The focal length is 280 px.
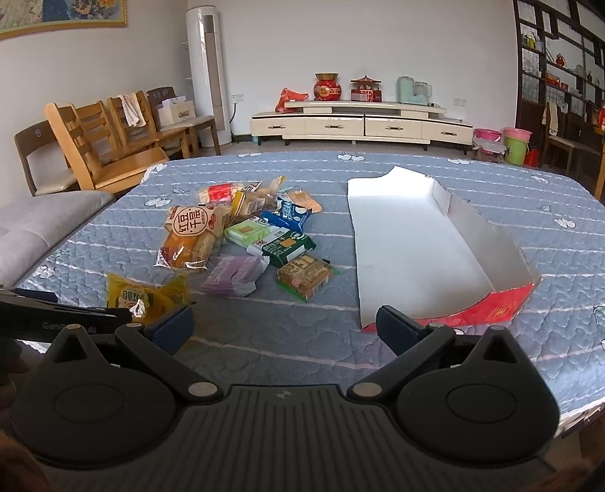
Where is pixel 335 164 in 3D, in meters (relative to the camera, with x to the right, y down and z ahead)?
(0.088, -0.164, 0.553)

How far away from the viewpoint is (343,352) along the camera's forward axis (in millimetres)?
196

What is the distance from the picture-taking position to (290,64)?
2.303m

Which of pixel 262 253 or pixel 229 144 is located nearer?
pixel 262 253

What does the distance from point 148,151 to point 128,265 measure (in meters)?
1.146

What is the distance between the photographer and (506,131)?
2045 mm

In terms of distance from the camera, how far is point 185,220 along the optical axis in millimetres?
299

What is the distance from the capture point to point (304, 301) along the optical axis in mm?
245

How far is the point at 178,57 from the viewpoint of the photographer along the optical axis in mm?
2087

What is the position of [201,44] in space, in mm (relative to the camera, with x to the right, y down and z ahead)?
(-849, -1860, 2036)

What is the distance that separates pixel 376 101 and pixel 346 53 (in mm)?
547

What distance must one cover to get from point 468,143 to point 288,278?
9.068ft

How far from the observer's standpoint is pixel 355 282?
0.858ft

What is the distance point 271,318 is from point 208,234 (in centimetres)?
13.1

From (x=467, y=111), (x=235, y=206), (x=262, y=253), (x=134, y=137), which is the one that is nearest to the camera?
(x=262, y=253)

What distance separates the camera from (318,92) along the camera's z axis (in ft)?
7.664

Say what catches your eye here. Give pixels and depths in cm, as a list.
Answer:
- low cabinet (363, 125): 233.7 cm
- cardboard box (416, 242): 30.7 cm
